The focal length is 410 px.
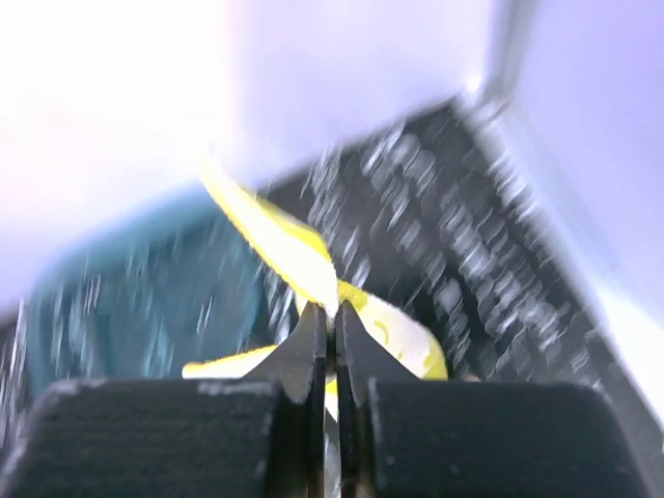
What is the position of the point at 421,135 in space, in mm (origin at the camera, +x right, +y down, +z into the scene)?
(133, -183, 629)

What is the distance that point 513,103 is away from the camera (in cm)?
57.4

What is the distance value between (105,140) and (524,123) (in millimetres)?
542

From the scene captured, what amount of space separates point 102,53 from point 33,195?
23.2 cm

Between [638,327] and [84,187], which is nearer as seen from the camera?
[638,327]

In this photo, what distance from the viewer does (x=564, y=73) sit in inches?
16.97

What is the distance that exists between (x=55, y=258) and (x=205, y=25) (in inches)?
18.39

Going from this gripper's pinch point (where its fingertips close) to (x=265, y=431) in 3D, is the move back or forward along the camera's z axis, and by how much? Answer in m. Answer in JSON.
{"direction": "back", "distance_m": 0.114}

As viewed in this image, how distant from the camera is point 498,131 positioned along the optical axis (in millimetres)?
600

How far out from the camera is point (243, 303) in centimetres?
61.3

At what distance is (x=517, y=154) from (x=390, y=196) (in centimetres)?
19.0

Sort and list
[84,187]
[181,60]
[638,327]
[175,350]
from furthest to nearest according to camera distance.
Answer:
[175,350] > [84,187] > [638,327] > [181,60]

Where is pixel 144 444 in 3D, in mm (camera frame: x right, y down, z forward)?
(-15, 15, 31)

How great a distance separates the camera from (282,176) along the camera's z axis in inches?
26.06

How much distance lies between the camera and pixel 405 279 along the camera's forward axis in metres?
0.566

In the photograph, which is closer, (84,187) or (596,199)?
(596,199)

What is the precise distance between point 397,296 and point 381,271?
4.3 cm

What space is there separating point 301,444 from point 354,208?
0.575 meters

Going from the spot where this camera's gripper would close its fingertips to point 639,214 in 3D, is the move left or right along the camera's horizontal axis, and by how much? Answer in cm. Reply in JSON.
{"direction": "right", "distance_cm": 31.4}

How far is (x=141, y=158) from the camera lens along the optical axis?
20.06 inches

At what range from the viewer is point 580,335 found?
1.611ft

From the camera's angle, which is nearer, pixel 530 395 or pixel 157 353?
pixel 530 395

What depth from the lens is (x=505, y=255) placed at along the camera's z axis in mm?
542

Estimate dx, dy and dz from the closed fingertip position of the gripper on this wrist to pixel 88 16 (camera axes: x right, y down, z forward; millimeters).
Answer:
(-207, -220, 190)

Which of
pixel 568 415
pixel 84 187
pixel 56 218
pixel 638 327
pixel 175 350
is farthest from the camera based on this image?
pixel 175 350

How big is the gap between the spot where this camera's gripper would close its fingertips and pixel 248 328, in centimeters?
47.6

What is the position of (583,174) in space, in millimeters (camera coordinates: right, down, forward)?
(295, -94, 480)
